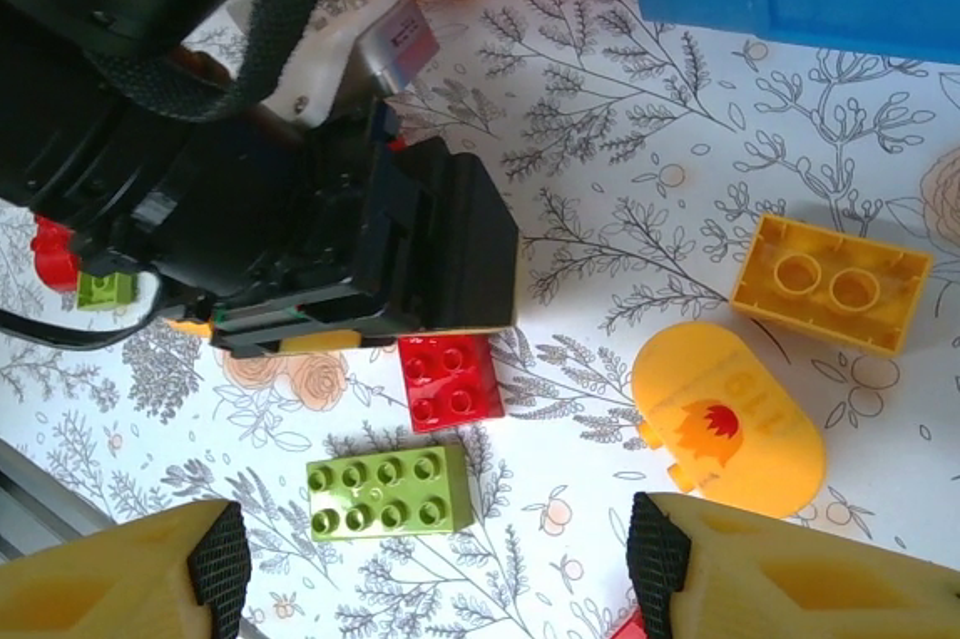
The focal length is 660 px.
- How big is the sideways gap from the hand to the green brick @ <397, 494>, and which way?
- I'd say 0.5 in to the left.
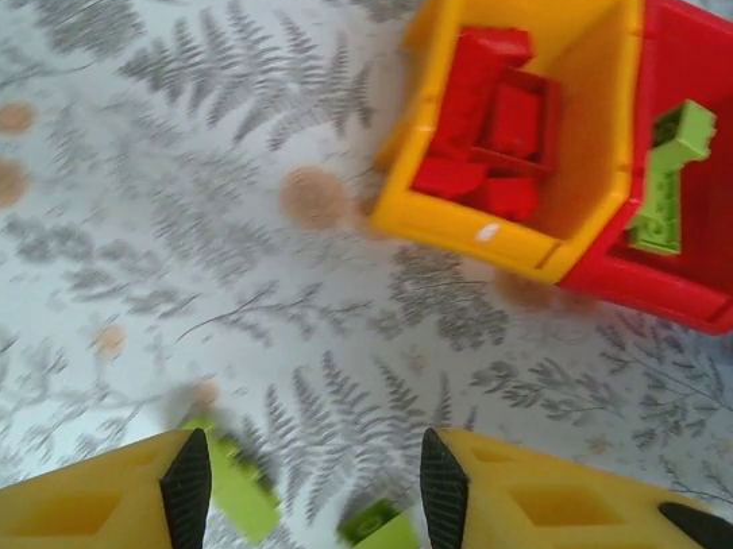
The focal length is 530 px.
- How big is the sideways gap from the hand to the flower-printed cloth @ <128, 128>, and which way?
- I'd say 4.2 in to the left.
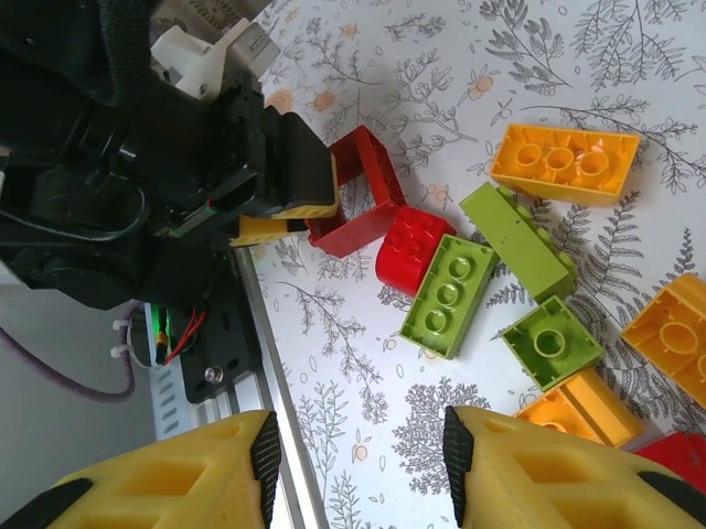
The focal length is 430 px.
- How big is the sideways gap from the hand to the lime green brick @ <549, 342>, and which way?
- I'd say 3.5 in to the right.
